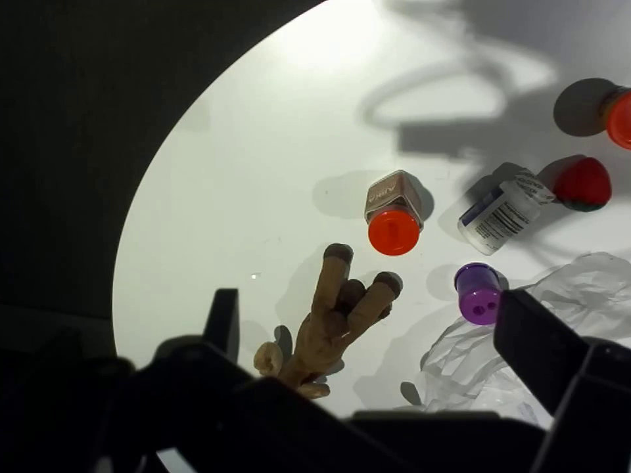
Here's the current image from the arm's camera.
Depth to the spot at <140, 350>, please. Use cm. Around 67.3 centimeters.
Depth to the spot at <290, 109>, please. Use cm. Around 50.4 centimeters.
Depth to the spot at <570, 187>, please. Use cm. Around 46.0 centimeters.
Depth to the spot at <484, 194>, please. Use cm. Around 51.1 centimeters.
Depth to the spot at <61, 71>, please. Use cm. Around 128.2 centimeters.
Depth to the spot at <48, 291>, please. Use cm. Around 160.8 centimeters.
